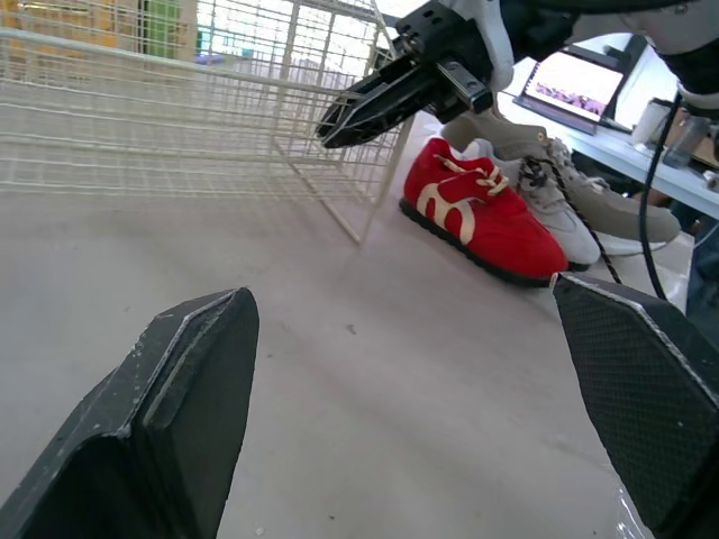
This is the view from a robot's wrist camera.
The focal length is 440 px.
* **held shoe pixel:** No held shoe in this image.
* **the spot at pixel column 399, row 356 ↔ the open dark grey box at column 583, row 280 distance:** Open dark grey box not found.
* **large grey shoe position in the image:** column 584, row 186
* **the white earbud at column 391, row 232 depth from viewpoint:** White earbud not visible.
